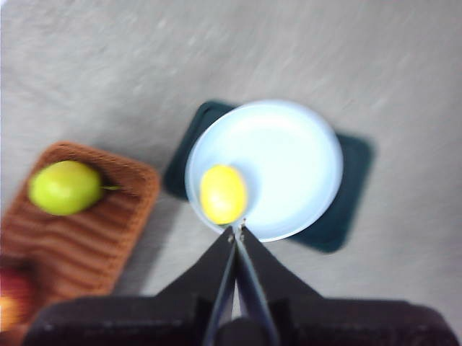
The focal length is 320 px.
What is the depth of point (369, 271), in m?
0.383
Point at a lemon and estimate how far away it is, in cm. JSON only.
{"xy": [224, 190], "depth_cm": 39.0}
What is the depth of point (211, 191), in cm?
39.2
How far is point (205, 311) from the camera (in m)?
0.067
